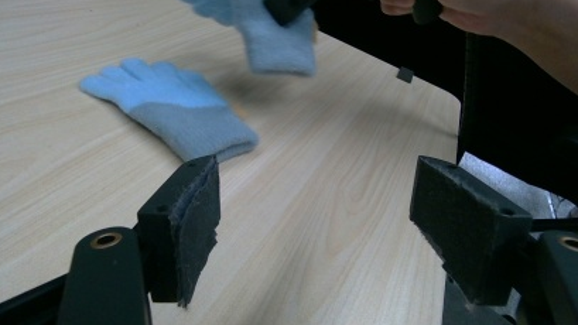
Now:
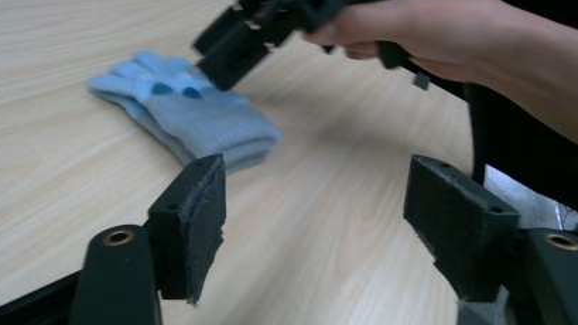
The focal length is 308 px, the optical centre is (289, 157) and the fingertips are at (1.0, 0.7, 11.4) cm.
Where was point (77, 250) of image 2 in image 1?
[75, 236]
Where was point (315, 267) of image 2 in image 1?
[307, 245]
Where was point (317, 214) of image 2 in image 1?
[307, 197]
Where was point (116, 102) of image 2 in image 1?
[109, 100]
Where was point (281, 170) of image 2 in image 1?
[271, 157]
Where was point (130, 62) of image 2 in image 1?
[119, 68]
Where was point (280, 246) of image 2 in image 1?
[272, 227]
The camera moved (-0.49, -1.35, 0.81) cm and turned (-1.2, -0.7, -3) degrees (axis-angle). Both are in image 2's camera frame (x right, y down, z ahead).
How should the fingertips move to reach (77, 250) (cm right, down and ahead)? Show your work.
Same point in image 1: (75, 236)
Lens distortion: small
With the camera's turn undone = (75, 236) rotated by (1.2, 0.7, 3) degrees = (78, 217)
Shift in y = 217 - 250 = -33 px
Pixels from centre = 217 - 157 = 60 px
Depth = (focal length · move down - pixels from centre · move ahead) / shift = (308 · (-1.35) - 60 · 0.81) / (-33) = (-415.8 - 48.6) / (-33) = -464.4 / (-33) = 14.1 cm
Right of the camera ≈ -9.9 cm
Down from the camera ≈ 4.3 cm
From the fingertips = (right, down, depth) - fingertips = (-9.9, 4.3, 14.1) - (1.0, 0.7, 11.4) = (-10.9, 3.6, 2.7) cm
Would closing now pinch that exact spot? no
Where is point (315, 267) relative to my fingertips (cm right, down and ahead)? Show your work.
Same point in image 1: (307, 245)
Lens distortion: small
With the camera's turn undone = (307, 245) rotated by (1.2, 0.7, 3) degrees = (306, 239)
Shift in y = 239 - 267 = -28 px
Pixels from centre = 239 - 157 = 82 px
Depth = (focal length · move down - pixels from centre · move ahead) / shift = (308 · (-1.35) - 82 · 0.81) / (-28) = (-415.8 - 66.42) / (-28) = -482.22 / (-28) = 17.2 cm
Right of the camera = (x - centre x) · depth / focal length = (315 - 289) · 17.2 / 308 = 1.5 cm
Down from the camera = (y - centre y) · depth / focal length = (267 - 157) · 17.2 / 308 = 6.1 cm
From the fingertips = (right, down, depth) - fingertips = (1.5, 6.1, 17.2) - (1.0, 0.7, 11.4) = (0.5, 5.4, 5.8) cm
Would closing now pinch that exact spot? no
